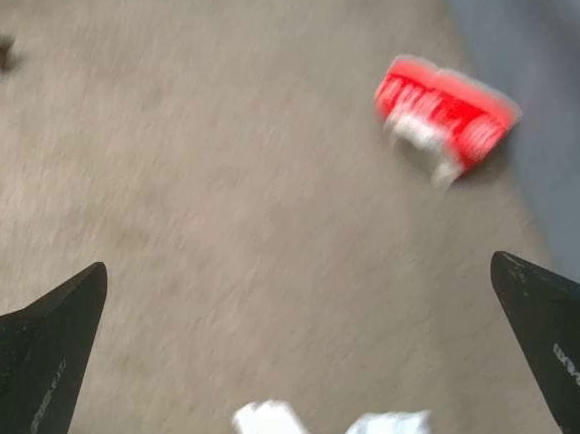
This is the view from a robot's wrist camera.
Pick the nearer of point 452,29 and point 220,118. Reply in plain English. From the camera's viewpoint, the closer of point 452,29 and point 220,118 is point 220,118.
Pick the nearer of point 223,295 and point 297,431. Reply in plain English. From the camera's viewpoint, the closer of point 223,295 and point 297,431 is point 297,431.
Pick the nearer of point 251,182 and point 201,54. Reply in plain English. From the camera's viewpoint, the closer of point 251,182 and point 201,54 is point 251,182.
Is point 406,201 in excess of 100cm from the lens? No
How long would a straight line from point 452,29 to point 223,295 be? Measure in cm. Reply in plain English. In the real scene, point 452,29 and point 223,295 are separated by 53.5cm, point to point.
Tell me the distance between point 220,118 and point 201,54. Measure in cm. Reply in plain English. The Euclidean distance from point 220,118 to point 201,54 measures 13.8cm.
